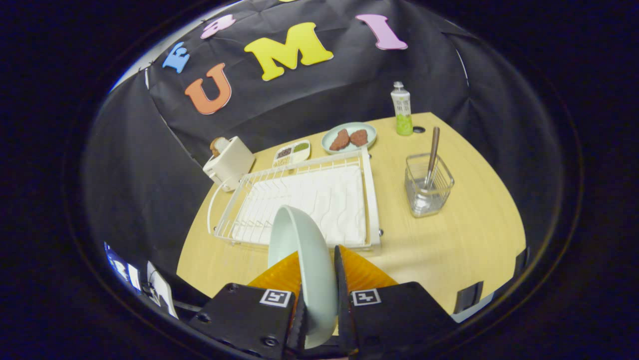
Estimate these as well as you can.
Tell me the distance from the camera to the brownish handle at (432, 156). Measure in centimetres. 25.1 centimeters
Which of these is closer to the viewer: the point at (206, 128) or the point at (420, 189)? the point at (420, 189)
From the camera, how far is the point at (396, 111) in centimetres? 42.7 centimeters
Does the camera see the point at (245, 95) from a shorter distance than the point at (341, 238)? no
